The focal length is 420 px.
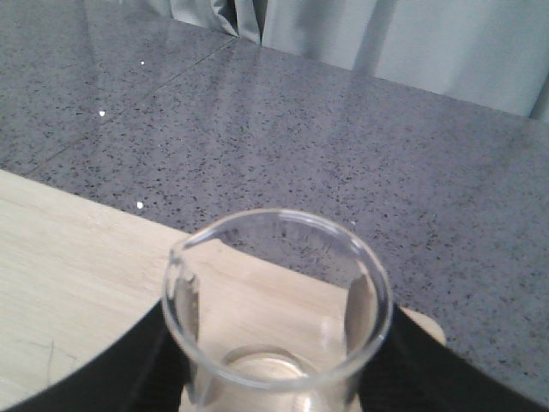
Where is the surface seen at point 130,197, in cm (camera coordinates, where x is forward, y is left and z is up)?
(22.6, 7.9, 0.0)

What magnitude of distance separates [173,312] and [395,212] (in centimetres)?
19.3

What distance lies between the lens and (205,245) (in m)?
0.098

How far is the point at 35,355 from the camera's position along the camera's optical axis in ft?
0.428

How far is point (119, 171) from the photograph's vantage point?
0.243 metres

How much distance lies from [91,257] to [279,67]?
314 mm

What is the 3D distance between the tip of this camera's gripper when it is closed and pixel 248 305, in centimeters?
3.6

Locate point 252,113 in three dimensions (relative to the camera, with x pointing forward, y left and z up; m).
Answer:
(0.333, 0.020, 0.066)

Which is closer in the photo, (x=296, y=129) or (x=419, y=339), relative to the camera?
(x=419, y=339)

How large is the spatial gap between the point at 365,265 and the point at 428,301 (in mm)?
122

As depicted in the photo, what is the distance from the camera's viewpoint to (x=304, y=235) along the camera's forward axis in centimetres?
10.3

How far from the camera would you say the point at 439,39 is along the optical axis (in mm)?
434

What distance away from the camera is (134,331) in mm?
86

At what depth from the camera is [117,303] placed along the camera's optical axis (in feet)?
0.493

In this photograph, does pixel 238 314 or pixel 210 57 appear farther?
pixel 210 57

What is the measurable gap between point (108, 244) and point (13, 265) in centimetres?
3.3

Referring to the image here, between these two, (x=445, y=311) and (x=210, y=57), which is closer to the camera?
(x=445, y=311)

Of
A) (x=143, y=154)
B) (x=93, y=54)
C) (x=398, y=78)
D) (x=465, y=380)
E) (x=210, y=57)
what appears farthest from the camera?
(x=398, y=78)

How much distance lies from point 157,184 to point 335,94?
217mm

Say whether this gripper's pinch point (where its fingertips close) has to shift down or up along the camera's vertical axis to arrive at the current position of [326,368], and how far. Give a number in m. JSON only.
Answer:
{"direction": "down", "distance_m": 0.021}

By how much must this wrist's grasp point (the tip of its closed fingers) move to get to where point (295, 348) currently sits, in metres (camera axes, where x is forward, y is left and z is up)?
(0.019, -0.005, -0.017)

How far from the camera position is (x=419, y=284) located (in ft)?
0.692

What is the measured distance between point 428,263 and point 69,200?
0.180 m

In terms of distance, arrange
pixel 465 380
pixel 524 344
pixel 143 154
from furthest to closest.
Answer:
pixel 143 154
pixel 524 344
pixel 465 380

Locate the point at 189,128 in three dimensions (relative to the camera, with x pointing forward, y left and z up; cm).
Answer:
(29.7, 6.2, 4.8)

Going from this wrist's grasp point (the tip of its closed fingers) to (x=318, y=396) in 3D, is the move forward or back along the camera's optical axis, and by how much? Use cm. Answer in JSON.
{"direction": "back", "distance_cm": 4.4}

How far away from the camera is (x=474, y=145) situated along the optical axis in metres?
0.357
